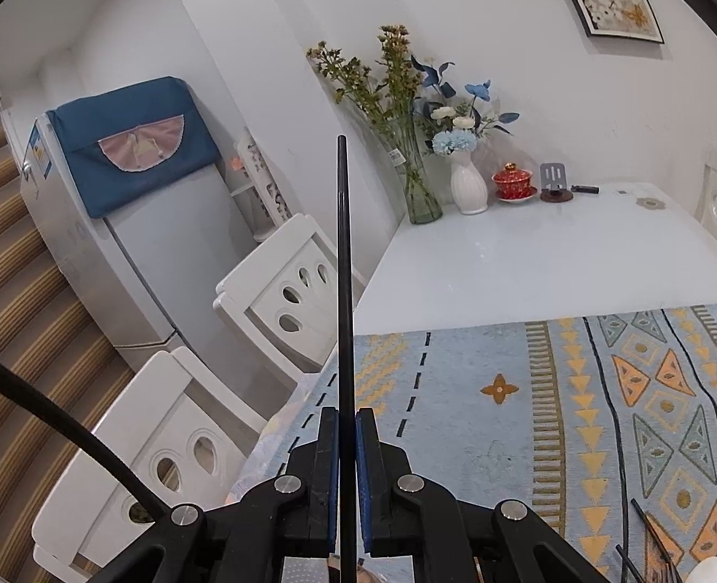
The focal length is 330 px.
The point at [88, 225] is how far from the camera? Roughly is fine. 65 centimeters
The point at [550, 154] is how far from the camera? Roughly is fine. 74 centimeters
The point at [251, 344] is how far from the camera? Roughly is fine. 52 centimeters
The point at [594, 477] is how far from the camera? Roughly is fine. 20 centimeters
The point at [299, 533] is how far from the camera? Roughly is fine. 6 centimeters
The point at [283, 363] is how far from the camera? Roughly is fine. 54 centimeters
